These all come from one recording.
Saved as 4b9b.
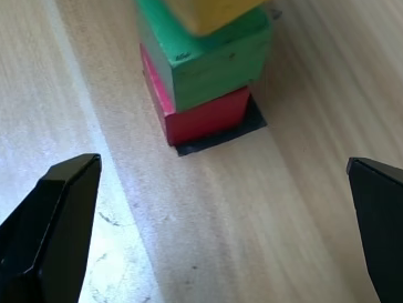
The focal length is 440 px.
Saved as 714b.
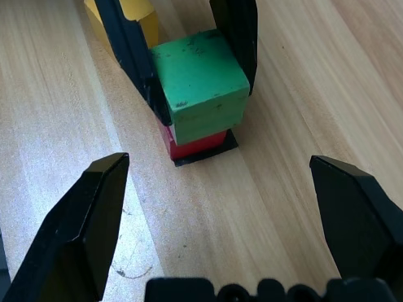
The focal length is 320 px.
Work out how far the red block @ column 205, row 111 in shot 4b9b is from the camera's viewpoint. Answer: 19 cm
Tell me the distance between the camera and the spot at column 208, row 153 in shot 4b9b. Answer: 22 cm
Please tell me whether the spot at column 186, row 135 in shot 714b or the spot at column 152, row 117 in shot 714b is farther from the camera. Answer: The spot at column 152, row 117 in shot 714b
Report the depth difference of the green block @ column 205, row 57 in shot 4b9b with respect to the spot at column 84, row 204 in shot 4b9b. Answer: 4 cm
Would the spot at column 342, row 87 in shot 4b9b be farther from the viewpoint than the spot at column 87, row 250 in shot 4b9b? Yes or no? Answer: Yes
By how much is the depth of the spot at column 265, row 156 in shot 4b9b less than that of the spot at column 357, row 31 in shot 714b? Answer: 6 cm
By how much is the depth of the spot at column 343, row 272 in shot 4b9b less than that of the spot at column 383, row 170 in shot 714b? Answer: 4 cm
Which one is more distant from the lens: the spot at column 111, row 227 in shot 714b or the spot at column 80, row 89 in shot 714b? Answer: The spot at column 80, row 89 in shot 714b
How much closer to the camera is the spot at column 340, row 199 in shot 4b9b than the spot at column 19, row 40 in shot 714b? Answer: 4 cm
